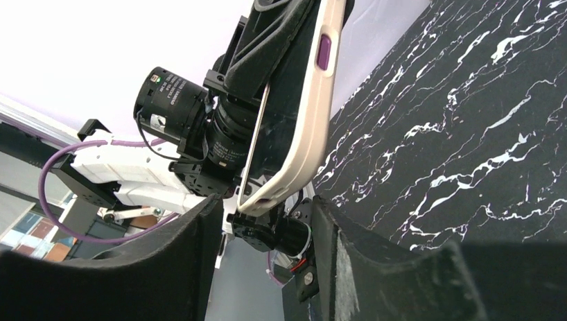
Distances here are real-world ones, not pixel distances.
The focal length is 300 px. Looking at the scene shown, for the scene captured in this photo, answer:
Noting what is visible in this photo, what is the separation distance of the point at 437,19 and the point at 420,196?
35.2cm

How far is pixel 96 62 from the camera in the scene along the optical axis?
2.045 feet

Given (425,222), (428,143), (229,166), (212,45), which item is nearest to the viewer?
(229,166)

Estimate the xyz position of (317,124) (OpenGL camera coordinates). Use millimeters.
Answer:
(13, 14, -118)

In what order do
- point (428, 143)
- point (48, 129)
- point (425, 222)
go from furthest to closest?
point (48, 129), point (428, 143), point (425, 222)

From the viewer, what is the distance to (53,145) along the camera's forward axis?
687 mm

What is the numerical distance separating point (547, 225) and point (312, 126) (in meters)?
0.259

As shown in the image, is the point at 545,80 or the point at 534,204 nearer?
the point at 534,204

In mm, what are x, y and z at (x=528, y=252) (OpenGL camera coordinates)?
(28, -10, -34)

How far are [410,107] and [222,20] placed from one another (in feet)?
1.315

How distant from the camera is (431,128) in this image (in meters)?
0.418

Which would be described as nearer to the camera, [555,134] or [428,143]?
[555,134]

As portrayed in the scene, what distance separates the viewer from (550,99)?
0.301m

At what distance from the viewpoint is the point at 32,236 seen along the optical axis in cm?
222.4

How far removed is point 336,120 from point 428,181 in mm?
322

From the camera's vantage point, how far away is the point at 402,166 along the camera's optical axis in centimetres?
43.0

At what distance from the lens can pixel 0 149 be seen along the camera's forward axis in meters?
0.736

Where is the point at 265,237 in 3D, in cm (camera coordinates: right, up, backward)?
(-2.8, -11.9, -46.2)

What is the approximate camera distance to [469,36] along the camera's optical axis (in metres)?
0.446

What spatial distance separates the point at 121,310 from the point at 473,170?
36.8 centimetres

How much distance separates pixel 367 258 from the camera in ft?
0.214

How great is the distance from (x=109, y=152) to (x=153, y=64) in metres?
0.308

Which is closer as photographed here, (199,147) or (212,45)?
(199,147)
